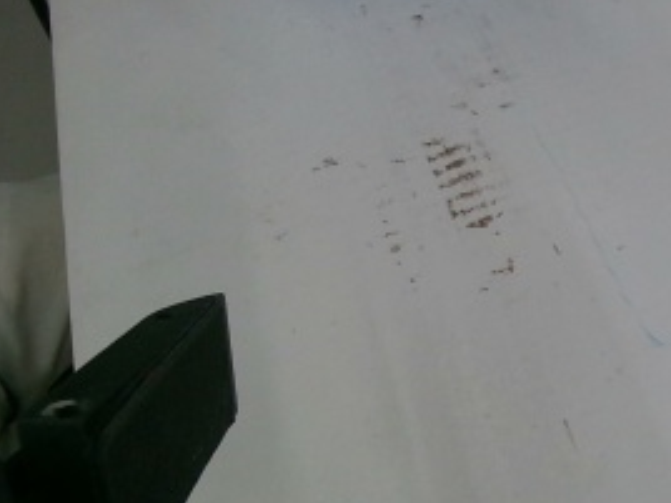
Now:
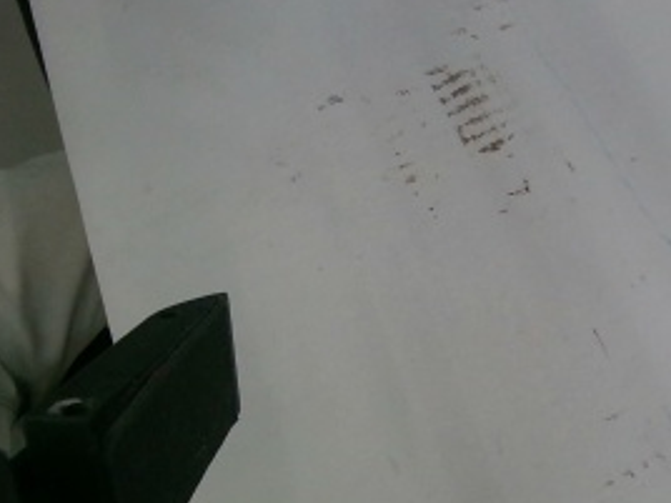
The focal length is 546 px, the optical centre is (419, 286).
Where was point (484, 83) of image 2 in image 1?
[479, 159]
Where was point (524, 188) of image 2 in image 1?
[508, 268]
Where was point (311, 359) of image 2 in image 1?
[273, 423]
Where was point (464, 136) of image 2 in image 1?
[453, 210]
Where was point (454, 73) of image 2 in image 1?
[450, 147]
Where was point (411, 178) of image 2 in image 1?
[396, 248]
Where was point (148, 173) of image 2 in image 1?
[138, 219]
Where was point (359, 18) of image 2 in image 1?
[364, 85]
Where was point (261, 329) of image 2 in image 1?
hidden
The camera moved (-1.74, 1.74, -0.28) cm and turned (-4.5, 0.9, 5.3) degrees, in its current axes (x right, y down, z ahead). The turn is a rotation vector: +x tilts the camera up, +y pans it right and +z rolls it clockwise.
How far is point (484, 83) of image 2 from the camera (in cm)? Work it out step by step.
Match in image 1: (479, 159)
Lens distortion: small
Corrected for the turn = (479, 159) rotated by (4.5, -0.9, -5.3) degrees = (457, 108)
Parallax in x = 457 - 484 = -27 px
Pixels from centre = 457 - 419 = 38 px
Depth = (focal length * move right - pixels from centre * move ahead) / parallax = (546 * (-1.74) - 38 * (-0.28)) / (-27) = (-950.04 - (-10.64)) / (-27) = -939.4 / (-27) = 34.8 cm
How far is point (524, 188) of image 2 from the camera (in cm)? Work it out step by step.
Match in image 1: (508, 268)
Lens distortion: small
Corrected for the turn = (508, 268) rotated by (4.5, -0.9, -5.3) degrees = (496, 217)
Parallax in y = 217 - 188 = 29 px
Pixels from centre = 217 - 286 = -69 px
Depth = (focal length * move down - pixels from centre * move ahead) / parallax = (546 * 1.74 - (-69) * (-0.28)) / 29 = (950.04 - 19.32) / 29 = 930.72 / 29 = 32.1 cm
